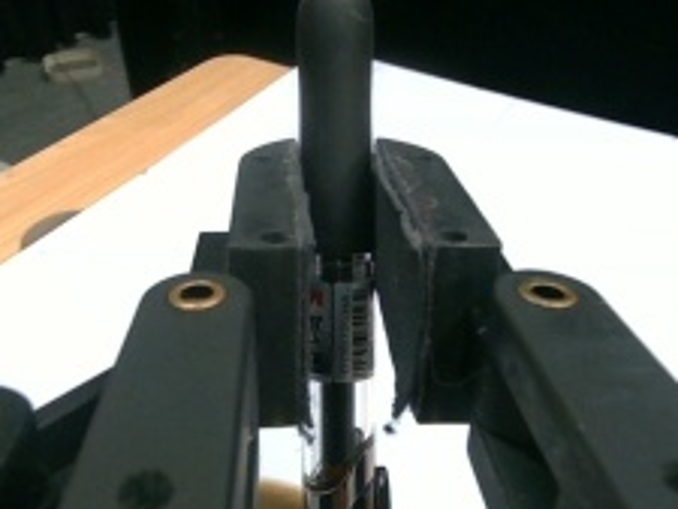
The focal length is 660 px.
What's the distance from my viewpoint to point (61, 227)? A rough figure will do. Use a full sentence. In this image, the depth of point (61, 227) is roughly 13 in.
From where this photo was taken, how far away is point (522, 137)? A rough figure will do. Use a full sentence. Point (522, 137) appears at a camera distance of 16 in.
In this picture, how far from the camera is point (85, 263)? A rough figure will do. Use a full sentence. The camera depth at point (85, 263) is 12 in.
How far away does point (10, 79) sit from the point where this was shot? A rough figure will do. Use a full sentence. Point (10, 79) lies at roughly 80 in from the camera.
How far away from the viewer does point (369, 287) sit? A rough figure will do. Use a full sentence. The picture puts point (369, 287) at a depth of 4 in.
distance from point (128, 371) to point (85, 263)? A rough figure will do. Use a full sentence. The estimated distance from point (85, 263) to point (128, 371) is 10 in.
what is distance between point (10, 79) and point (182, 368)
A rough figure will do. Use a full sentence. Point (10, 79) and point (182, 368) are 90 in apart.
